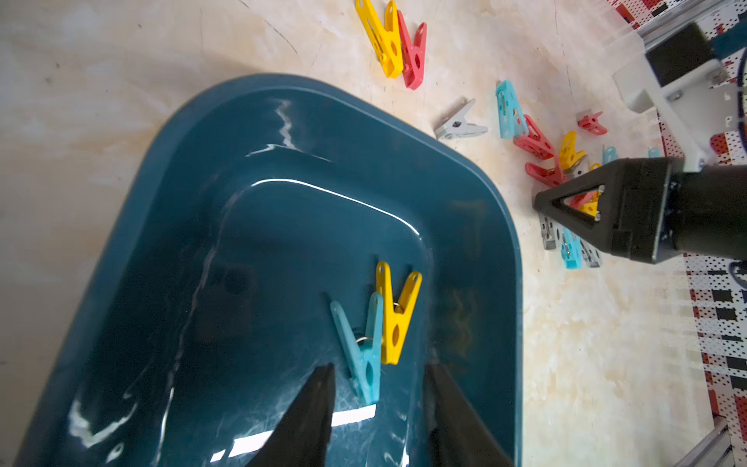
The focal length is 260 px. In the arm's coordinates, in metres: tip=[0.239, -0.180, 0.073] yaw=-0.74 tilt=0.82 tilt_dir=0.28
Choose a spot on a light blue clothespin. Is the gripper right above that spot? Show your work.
Light blue clothespin: at (361, 352)
Where the gripper would land: (324, 347)
Offset right in the image ≈ 0.018 m
Offset up in the image ≈ -0.002 m
Image right, in the arm's axes = (cos(yaw), sin(yaw)) = (cos(-0.74), sin(-0.74)) = (0.738, -0.674)
Image up, in the arm's axes = (-sin(yaw), cos(yaw)) = (0.674, 0.738)
Move = offset right × image right + offset up × image up = 0.018 × (0.738, -0.674) + (-0.002) × (0.674, 0.738) = (0.012, -0.014) m
New position = tip + move = (0.239, -0.180) + (0.012, -0.014) = (0.251, -0.194) m
Distance to move = √(0.012² + (-0.014)²) = 0.018 m
Lined up (within 0.02 m)? 0.018 < 0.02, so yes
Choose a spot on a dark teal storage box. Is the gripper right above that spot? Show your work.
Dark teal storage box: at (242, 122)
Where the gripper would land: (324, 347)
Offset right in the image ≈ -0.052 m
Offset up in the image ≈ 0.087 m
Image right, in the arm's axes = (cos(yaw), sin(yaw)) = (cos(-0.74), sin(-0.74)) = (0.738, -0.674)
Image up, in the arm's axes = (-sin(yaw), cos(yaw)) = (0.674, 0.738)
Move = offset right × image right + offset up × image up = -0.052 × (0.738, -0.674) + 0.087 × (0.674, 0.738) = (0.020, 0.099) m
New position = tip + move = (0.239, -0.180) + (0.020, 0.099) = (0.259, -0.081) m
Distance to move = √(0.020² + 0.099²) = 0.101 m
Lined up (within 0.02 m)? 0.101 ≥ 0.02, so no
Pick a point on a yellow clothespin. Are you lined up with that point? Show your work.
Yellow clothespin: at (398, 315)
Where the gripper would land: (324, 347)
Offset right in the image ≈ 0.041 m
Offset up in the image ≈ 0.016 m
Image right, in the arm's axes = (cos(yaw), sin(yaw)) = (cos(-0.74), sin(-0.74)) = (0.738, -0.674)
Image up, in the arm's axes = (-sin(yaw), cos(yaw)) = (0.674, 0.738)
Move = offset right × image right + offset up × image up = 0.041 × (0.738, -0.674) + 0.016 × (0.674, 0.738) = (0.041, -0.016) m
New position = tip + move = (0.239, -0.180) + (0.041, -0.016) = (0.280, -0.196) m
Distance to move = √(0.041² + (-0.016)²) = 0.044 m
Lined up (within 0.02 m)? 0.044 ≥ 0.02, so no
